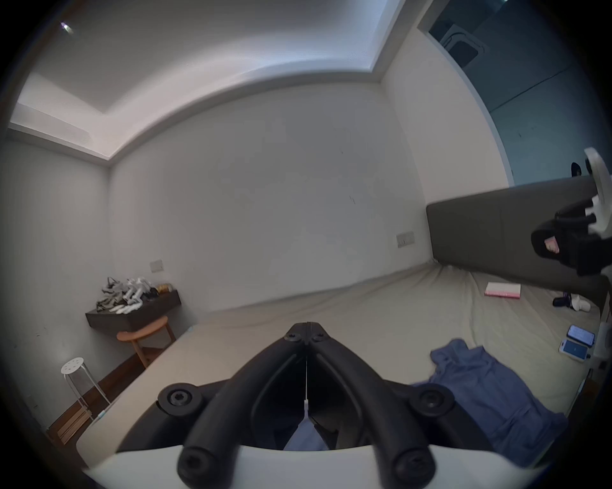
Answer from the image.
How far is pixel (244, 295) from where the picture was taken? 1.33 m
How far apart are pixel (439, 277) and pixel (459, 299) in real space, point to point? 0.35 m
Pixel (312, 302) — depth? 1.16 m
What's the camera depth reading for pixel (459, 299)? 0.66 m
Checking: how far is pixel (156, 229) from my camera right now? 1.27 m
